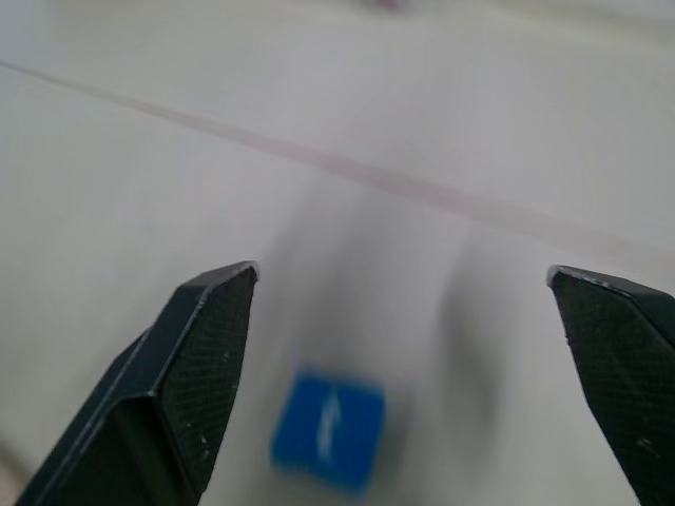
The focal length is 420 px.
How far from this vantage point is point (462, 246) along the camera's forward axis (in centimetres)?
17.2

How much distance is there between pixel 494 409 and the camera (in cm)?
13.1

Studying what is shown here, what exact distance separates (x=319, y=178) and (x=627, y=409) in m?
0.154

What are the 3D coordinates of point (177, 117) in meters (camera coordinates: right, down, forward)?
(-0.086, -0.076, 0.231)

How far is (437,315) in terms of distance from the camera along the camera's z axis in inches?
6.03

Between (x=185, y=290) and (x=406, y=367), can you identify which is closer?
(x=185, y=290)

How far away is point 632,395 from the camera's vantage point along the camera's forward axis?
0.231ft

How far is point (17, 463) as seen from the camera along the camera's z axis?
12.9cm

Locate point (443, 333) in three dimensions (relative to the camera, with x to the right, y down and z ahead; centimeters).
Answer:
(4.0, 2.9, 14.9)

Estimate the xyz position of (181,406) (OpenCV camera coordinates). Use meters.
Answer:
(-0.023, 0.023, 0.063)

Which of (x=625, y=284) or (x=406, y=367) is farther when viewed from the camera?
(x=406, y=367)

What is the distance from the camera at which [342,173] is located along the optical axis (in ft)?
0.661

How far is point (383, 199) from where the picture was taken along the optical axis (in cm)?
19.1

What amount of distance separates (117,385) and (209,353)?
17 mm

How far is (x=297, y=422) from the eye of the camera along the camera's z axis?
124 mm

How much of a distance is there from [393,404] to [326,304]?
44 mm

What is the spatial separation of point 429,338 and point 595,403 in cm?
6.9

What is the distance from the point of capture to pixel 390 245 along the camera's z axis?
0.576 feet

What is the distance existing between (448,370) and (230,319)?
0.087 m

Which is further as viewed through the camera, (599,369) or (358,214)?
(358,214)

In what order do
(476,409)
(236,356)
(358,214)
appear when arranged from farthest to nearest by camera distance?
(358,214) → (476,409) → (236,356)

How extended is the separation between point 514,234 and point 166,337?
0.491 ft

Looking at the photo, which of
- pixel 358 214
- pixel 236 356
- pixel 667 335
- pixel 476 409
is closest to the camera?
pixel 667 335
